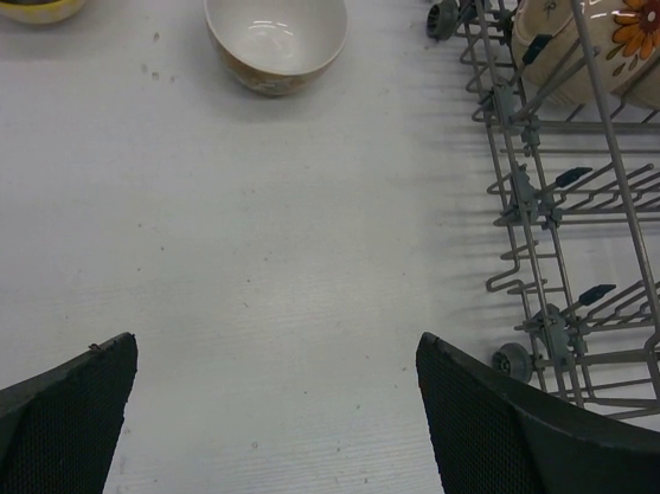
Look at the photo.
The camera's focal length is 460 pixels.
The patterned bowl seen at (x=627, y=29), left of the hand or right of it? With respect to the fingers, the patterned bowl seen at (x=627, y=29) is located on the right.
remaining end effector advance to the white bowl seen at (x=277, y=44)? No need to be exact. The approach depth from the fingertips to the white bowl seen at (x=277, y=44) is about 361 mm.
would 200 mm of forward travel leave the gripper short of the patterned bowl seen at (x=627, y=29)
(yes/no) yes
